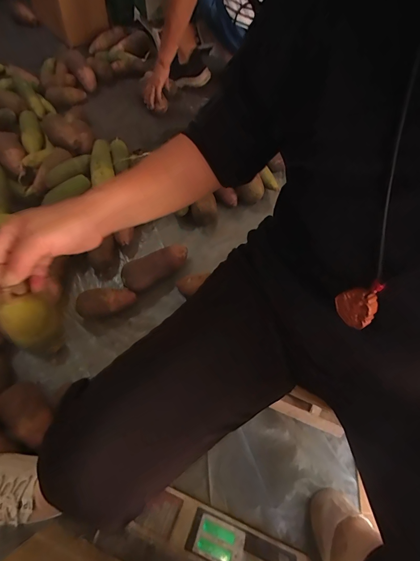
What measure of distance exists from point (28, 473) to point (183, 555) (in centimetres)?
27.7

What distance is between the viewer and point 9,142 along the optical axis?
3.219 ft

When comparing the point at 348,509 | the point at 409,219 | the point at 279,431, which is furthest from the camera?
the point at 279,431

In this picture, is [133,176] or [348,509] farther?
[348,509]

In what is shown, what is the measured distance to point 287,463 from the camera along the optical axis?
0.634 metres

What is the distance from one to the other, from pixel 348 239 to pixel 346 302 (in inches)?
2.33

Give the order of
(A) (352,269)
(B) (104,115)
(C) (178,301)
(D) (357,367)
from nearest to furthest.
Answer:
1. (A) (352,269)
2. (D) (357,367)
3. (C) (178,301)
4. (B) (104,115)

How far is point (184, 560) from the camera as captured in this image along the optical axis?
48.4 centimetres

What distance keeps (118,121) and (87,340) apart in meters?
0.958

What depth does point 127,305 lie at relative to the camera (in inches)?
30.27

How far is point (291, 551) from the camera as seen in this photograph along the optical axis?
21.24 inches

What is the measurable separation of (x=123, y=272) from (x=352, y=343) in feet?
1.977

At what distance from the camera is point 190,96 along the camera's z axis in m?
1.233

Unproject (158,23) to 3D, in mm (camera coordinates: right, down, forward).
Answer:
(-223, -1110, 1386)

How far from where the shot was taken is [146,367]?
33.2 cm

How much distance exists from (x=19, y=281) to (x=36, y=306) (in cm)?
5.1

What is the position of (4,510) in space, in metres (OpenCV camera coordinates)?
(-0.304, 0.340, 0.473)

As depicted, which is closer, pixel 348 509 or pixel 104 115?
pixel 348 509

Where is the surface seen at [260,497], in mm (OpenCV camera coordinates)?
(95, 410, 605)

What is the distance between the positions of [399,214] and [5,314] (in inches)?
14.71

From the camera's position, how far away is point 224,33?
3.388 ft

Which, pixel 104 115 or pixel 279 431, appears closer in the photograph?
pixel 279 431

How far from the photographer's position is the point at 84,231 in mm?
318
